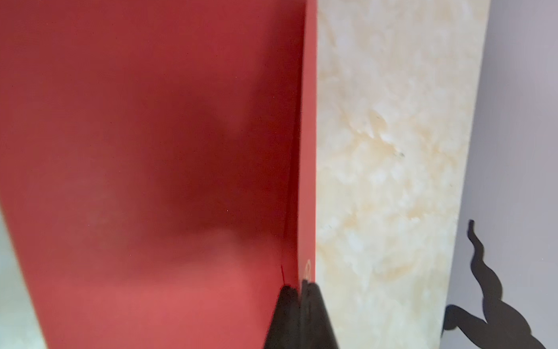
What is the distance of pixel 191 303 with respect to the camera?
0.120 metres

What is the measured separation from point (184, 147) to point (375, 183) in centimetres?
16.8

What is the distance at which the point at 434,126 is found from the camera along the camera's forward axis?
0.853ft

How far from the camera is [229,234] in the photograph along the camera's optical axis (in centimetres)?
11.5

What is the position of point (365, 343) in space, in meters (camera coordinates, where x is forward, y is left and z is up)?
(0.251, -0.079, -0.141)

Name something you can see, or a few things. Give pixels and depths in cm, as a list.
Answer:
- red envelope [132,165]: 9.8 cm

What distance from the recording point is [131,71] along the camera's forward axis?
8.9cm

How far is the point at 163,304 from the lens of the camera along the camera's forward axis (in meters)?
0.117

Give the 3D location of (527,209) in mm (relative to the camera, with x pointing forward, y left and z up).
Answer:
(312, -305, -40)

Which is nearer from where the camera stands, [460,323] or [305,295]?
[305,295]

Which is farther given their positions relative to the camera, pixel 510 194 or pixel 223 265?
pixel 510 194

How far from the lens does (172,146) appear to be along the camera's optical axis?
0.099 meters

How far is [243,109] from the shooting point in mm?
100

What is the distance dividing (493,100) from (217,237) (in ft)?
1.297

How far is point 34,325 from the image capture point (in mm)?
116

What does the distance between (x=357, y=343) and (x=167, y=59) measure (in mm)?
254

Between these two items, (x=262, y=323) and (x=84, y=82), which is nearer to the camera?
(x=84, y=82)

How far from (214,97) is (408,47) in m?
0.195
